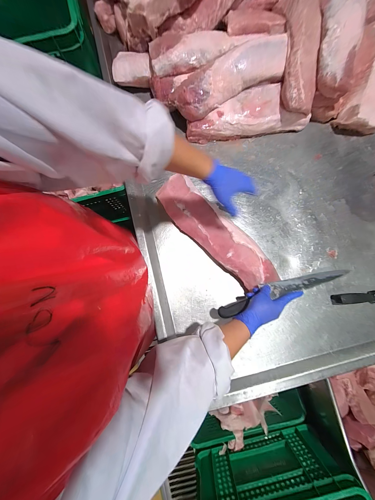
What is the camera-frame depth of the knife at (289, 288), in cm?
50.3
